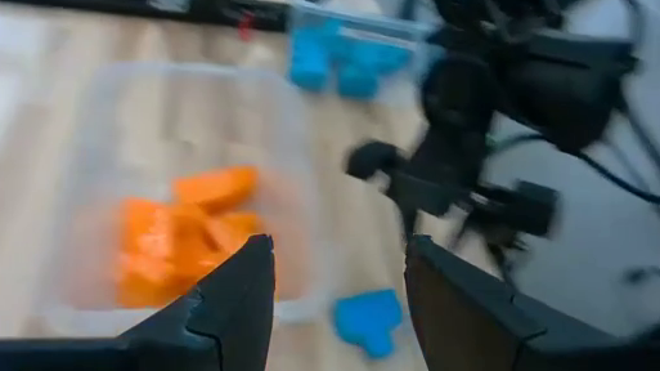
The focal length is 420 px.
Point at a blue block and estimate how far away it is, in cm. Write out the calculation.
Position in the image: (367, 312)
Edge pixels: (335, 324), (399, 324)
Apparent size = 399 − 335 = 64 px
Actual size ≈ 6.4 cm
Distance = focal length × actual size ÷ apparent size = 420 × 6.4 ÷ 64 = 42.0 cm
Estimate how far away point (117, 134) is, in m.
0.52
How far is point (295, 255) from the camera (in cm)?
45.9
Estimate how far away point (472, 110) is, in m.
0.32
